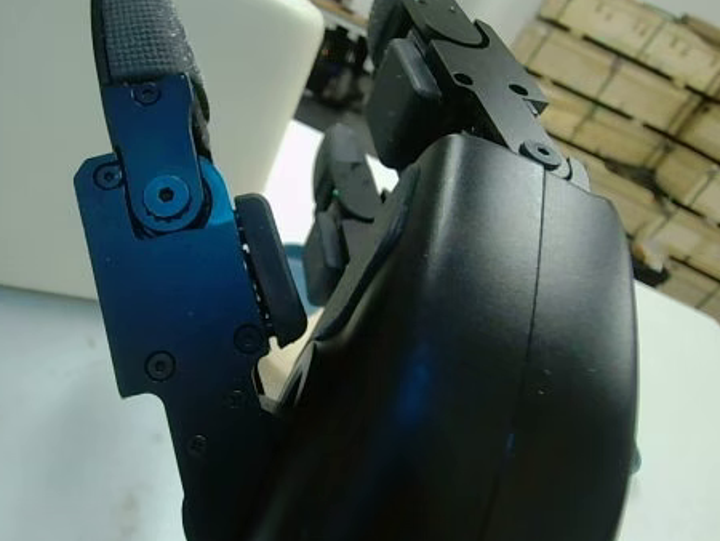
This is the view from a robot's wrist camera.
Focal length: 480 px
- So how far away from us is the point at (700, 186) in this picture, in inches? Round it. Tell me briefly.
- In camera coordinates, the point at (700, 186) has a depth of 119 in.
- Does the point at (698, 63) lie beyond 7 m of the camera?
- No
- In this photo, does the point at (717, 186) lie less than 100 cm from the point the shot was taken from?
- No
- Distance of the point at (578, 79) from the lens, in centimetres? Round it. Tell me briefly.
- The camera sees the point at (578, 79) at a depth of 319 cm.
